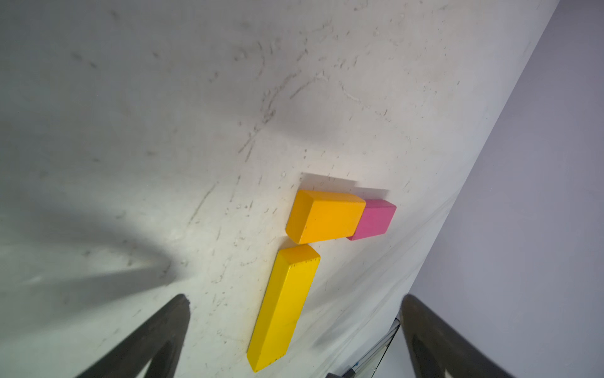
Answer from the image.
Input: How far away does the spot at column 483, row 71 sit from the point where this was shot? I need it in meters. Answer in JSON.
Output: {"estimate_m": 0.252}
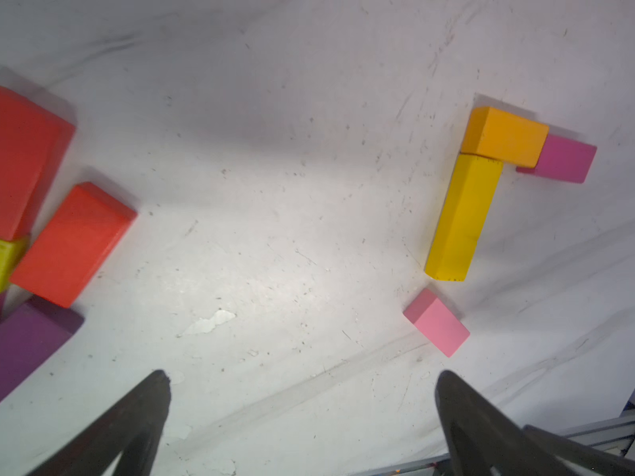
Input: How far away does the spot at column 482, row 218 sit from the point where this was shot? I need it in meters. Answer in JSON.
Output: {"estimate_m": 0.210}
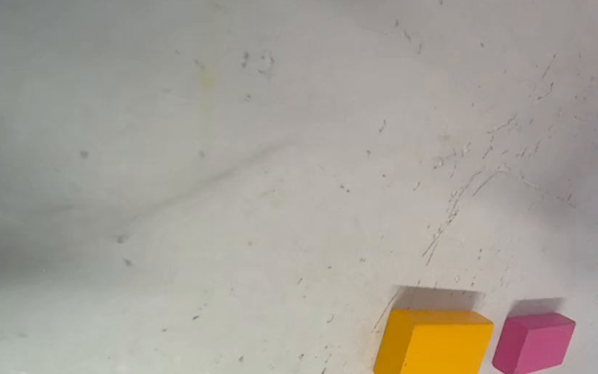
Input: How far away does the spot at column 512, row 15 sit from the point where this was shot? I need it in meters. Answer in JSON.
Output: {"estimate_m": 0.198}
